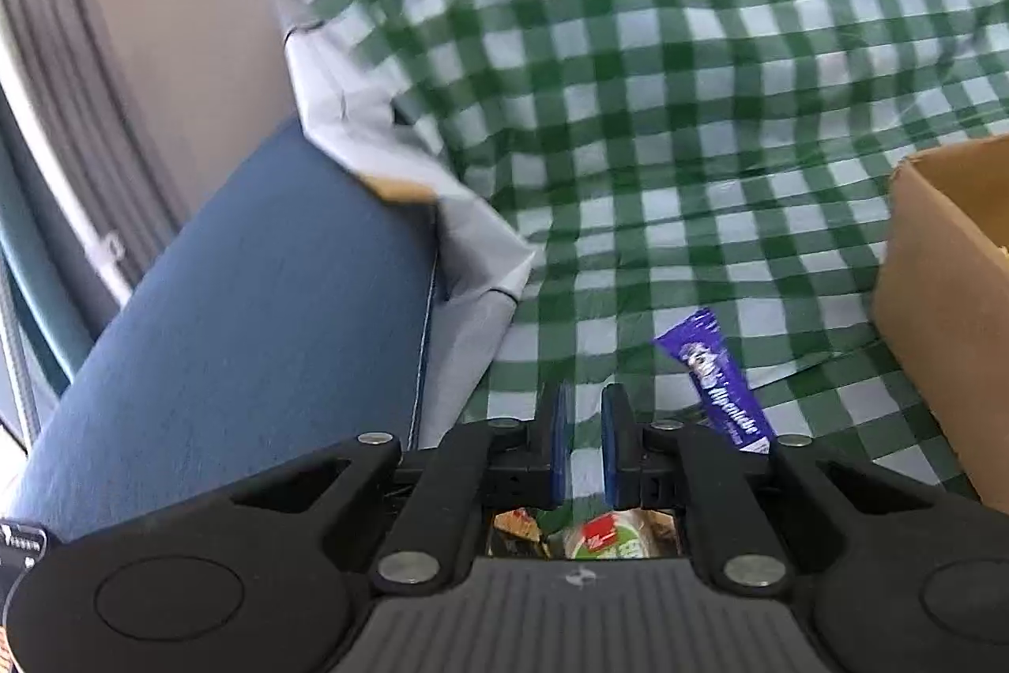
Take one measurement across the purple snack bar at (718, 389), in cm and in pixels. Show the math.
Actual span ≈ 2.6 cm
Edge pixels: (699, 403), (742, 374)
Span in the image = sqrt((742 - 699)^2 + (403 - 374)^2) = 52 px
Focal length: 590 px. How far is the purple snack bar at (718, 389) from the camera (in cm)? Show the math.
Distance = focal length * actual span / span in the image = 590 * 2.6 / 52 = 29.5 cm
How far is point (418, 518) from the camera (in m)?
0.068
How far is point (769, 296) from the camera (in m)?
0.413
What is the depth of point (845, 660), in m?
0.043
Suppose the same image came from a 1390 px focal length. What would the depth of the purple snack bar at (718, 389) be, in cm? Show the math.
Distance = focal length * actual span / span in the image = 1390 * 2.6 / 52 = 69.5 cm
